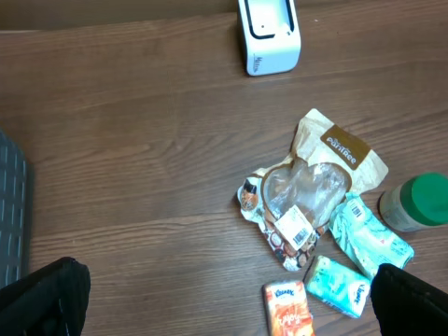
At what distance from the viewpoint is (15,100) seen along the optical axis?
505 mm

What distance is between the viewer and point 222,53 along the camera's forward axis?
54.4 cm

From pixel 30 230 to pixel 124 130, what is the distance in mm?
199

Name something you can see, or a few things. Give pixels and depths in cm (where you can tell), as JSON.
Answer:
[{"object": "white barcode scanner", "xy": [269, 34], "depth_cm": 47.7}, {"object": "green-lidded jar", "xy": [422, 198], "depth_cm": 37.2}, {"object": "clear crinkled bag", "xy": [303, 191]}, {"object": "tan pouch", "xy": [338, 148], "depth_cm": 44.6}, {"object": "orange tissue pack", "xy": [287, 308], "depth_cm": 38.1}]

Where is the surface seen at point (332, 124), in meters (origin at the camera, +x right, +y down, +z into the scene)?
(0.174, -0.070, 0.487)

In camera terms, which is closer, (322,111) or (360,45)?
(322,111)

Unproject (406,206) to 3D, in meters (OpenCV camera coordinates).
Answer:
(0.234, 0.050, 0.383)

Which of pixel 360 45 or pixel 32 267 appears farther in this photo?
pixel 360 45

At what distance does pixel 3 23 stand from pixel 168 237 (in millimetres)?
522

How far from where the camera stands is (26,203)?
0.417 meters

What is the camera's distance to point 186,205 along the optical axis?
17.68 inches

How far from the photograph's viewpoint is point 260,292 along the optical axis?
41.1 cm

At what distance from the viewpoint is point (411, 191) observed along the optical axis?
1.228ft

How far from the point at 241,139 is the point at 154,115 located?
14.7 centimetres

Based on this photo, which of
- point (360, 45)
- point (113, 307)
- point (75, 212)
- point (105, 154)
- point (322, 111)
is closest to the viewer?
point (113, 307)

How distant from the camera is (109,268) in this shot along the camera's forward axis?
1.372 ft

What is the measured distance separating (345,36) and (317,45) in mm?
59

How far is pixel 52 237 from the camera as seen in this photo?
1.413ft
